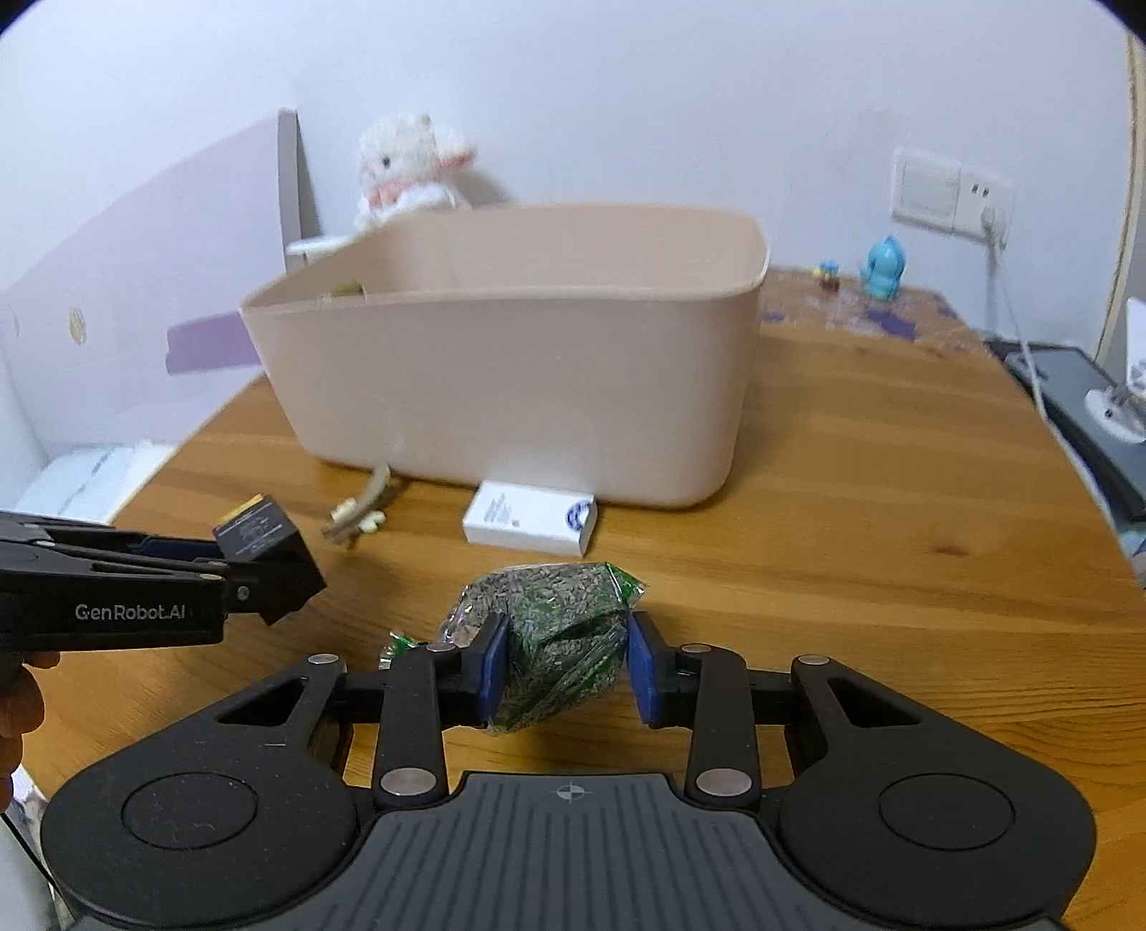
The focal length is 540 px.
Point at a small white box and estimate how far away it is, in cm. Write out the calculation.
Position in the image: (503, 515)
Edge pixels: (467, 510), (593, 527)
Size in pixels = √((593 - 467)² + (527 - 510)²) = 127 px
Actual size ≈ 6.4 cm
Depth = focal length × actual size / size in pixels = 540 × 6.4 / 127 = 27.2 cm
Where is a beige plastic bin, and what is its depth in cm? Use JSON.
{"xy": [551, 347], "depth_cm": 21.0}
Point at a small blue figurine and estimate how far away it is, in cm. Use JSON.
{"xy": [885, 266], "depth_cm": 47.7}
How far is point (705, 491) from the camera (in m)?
0.259
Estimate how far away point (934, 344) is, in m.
0.413
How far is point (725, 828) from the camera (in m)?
0.049
